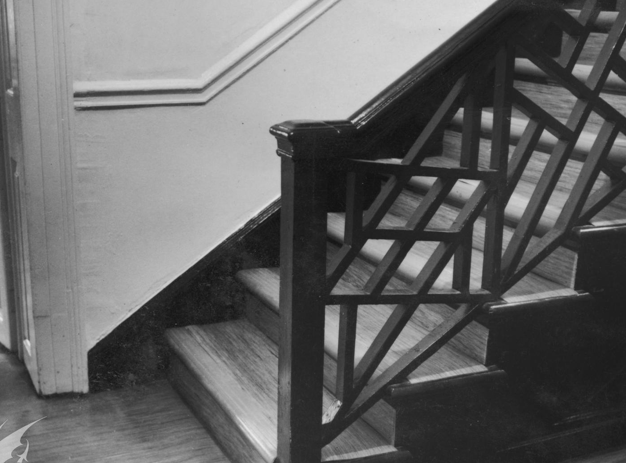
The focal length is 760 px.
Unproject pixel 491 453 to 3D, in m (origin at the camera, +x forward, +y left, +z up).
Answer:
(2.27, -0.54, -0.67)

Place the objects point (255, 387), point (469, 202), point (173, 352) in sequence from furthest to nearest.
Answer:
point (173, 352)
point (255, 387)
point (469, 202)

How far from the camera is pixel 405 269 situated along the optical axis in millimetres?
2524

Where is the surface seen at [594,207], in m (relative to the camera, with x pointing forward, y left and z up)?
(2.21, -0.82, 0.07)

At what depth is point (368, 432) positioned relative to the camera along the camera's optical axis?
2.22m

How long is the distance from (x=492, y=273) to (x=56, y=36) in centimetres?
160

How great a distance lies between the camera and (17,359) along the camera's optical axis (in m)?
3.10

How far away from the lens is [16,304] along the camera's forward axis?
3029mm

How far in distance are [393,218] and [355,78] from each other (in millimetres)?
599

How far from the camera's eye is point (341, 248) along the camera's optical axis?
1963mm

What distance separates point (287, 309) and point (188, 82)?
1.17 metres

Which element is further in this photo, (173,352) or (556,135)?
(173,352)

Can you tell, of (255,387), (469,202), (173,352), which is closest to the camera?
(469,202)

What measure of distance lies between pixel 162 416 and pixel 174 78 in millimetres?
1199

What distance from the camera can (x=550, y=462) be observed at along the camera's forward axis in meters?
2.37

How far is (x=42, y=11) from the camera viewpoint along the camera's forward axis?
2.52 m

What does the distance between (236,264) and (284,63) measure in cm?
80

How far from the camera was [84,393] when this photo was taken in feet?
9.29

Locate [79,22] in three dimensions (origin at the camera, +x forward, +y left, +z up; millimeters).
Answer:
(2596, 774, 695)

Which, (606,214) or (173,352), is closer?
(606,214)

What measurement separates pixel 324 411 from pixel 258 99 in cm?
128

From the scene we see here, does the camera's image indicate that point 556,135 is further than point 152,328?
No

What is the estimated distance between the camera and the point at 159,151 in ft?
9.18
